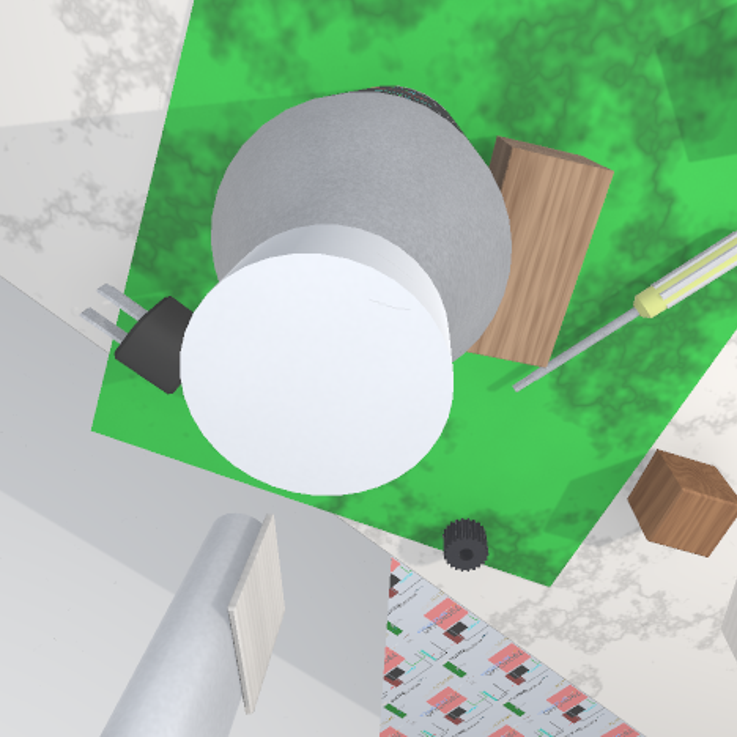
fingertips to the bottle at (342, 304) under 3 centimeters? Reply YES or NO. NO
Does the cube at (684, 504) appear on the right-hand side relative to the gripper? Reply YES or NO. YES
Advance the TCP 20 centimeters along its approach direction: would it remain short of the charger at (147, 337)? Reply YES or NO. NO
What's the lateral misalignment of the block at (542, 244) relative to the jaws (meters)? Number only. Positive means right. 0.019
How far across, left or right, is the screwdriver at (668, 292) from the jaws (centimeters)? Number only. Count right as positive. 7.4
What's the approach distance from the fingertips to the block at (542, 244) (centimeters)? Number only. 10.7
